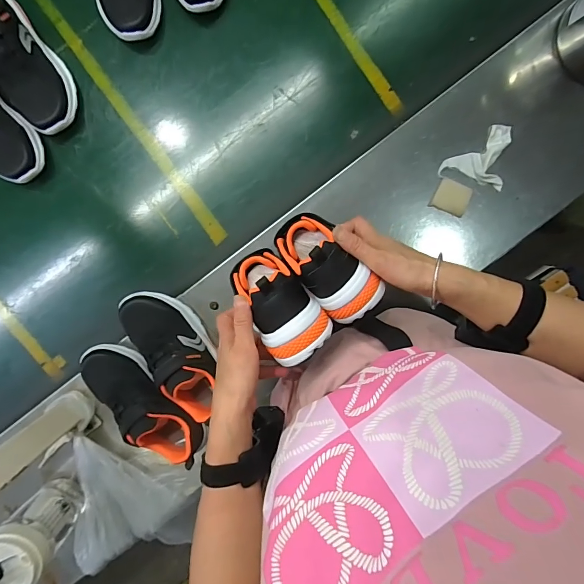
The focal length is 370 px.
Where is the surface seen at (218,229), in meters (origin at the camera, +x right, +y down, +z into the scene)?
(-0.120, -0.102, 0.598)

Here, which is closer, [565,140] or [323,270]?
[323,270]

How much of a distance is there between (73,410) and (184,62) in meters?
0.569

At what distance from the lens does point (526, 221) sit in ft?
1.970

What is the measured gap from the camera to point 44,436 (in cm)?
50.4

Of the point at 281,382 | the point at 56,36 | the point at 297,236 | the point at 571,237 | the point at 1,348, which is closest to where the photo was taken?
the point at 297,236

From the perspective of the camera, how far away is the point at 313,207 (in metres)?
0.569

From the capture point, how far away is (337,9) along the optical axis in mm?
571

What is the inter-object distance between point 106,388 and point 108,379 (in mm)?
12

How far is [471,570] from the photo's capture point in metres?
0.184

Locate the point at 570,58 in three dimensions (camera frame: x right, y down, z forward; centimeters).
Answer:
(43.4, -36.3, 55.4)

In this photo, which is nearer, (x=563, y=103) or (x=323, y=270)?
(x=323, y=270)

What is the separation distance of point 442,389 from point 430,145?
17.43 inches

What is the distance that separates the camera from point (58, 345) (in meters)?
0.621

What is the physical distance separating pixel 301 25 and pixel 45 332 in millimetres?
647

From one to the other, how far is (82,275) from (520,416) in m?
0.619

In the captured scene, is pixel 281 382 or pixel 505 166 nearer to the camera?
pixel 281 382

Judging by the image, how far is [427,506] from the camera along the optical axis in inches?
8.65

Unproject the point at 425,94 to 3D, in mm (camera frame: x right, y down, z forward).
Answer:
(214, -316, 575)

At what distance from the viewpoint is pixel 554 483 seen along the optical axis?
0.193 m

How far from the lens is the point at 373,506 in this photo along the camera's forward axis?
0.238m

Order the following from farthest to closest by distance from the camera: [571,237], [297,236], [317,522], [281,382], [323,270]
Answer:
[571,237] > [281,382] > [297,236] > [323,270] > [317,522]

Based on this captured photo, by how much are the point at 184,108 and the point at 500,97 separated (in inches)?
20.19
